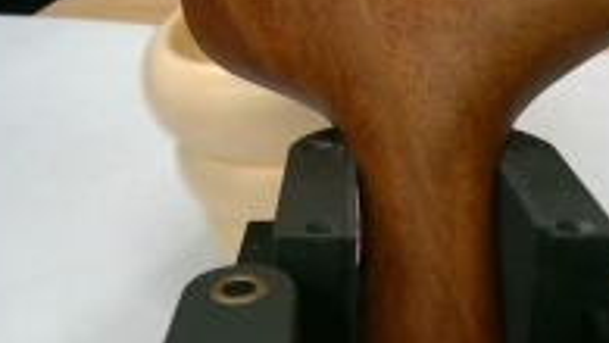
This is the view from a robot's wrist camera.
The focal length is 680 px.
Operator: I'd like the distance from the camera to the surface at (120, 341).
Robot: 26.8 cm
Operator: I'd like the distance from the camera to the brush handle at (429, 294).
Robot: 8.6 cm
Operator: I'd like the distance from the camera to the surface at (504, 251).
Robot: 8.6 cm
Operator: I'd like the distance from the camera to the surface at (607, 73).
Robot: 33.5 cm
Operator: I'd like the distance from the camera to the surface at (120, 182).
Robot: 35.7 cm
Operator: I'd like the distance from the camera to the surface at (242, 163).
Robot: 22.6 cm
